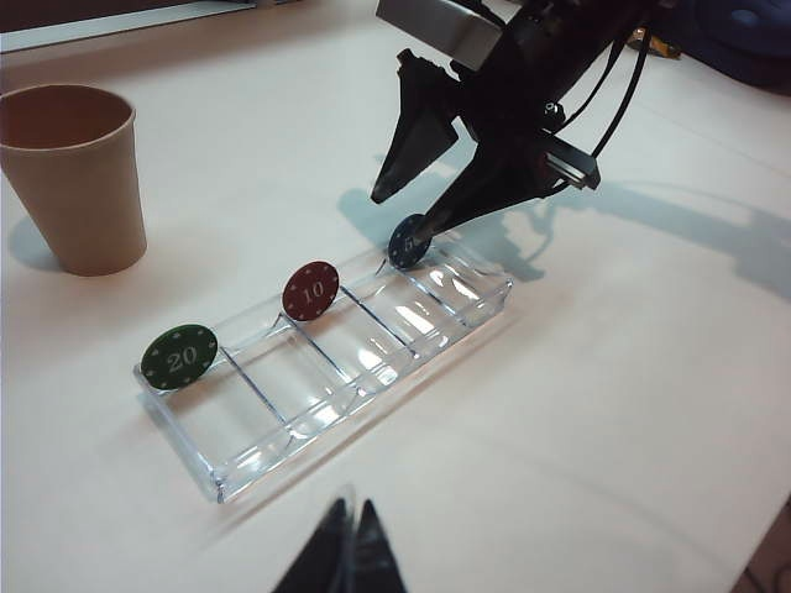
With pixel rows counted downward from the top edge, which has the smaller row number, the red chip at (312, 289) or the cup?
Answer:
the cup
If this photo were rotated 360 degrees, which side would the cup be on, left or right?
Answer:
left
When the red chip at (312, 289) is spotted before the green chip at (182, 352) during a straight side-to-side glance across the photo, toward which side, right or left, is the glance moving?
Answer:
left
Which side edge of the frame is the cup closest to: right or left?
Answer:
left
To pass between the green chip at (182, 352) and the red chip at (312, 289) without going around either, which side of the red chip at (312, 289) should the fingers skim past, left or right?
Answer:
left
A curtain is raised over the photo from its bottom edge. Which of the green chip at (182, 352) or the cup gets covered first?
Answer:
the green chip
